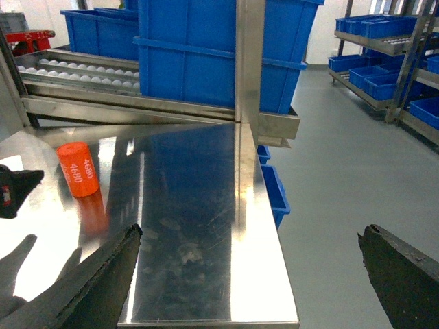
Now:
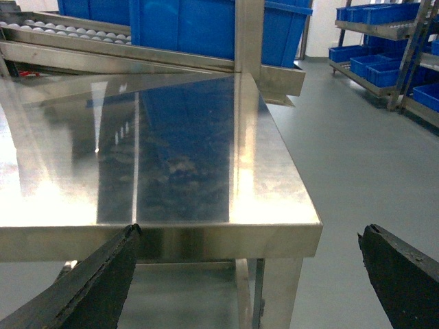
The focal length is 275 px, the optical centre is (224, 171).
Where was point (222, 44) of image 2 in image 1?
[224, 94]
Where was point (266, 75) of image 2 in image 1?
[264, 122]
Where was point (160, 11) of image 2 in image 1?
[167, 65]
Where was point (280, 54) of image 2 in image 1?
[277, 102]
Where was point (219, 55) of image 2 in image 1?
[220, 104]
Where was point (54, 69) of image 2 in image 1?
[70, 119]
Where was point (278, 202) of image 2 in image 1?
[268, 298]
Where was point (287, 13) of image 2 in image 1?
[283, 67]
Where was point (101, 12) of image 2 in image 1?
[109, 48]
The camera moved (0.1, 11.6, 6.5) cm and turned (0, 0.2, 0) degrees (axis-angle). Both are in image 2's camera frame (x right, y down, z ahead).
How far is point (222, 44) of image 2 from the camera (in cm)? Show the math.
Match in image 1: (224, 94)
Lens distortion: small
With the camera's turn undone = (224, 94) rotated by (0, -0.2, 0) degrees = (223, 94)
Disparity in y = 94 - 44 = 50 px
Pixels from centre = 94 - 171 = -77 px
Depth = (focal length × move down - pixels from centre × move ahead) / disparity = (275 × 11.6 - (-77) × 6.5) / 50 = (3190 - (-500.5)) / 50 = 3690.5 / 50 = 73.8 cm
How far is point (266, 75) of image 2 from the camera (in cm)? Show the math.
Match in image 1: (264, 122)
Lens distortion: small
With the camera's turn undone = (264, 122) rotated by (0, -0.2, 0) degrees = (263, 122)
Disparity in y = 122 - 75 = 47 px
Pixels from centre = 122 - 171 = -49 px
Depth = (focal length × move down - pixels from centre × move ahead) / disparity = (275 × 11.6 - (-49) × 6.5) / 47 = (3190 - (-318.5)) / 47 = 3508.5 / 47 = 74.6 cm
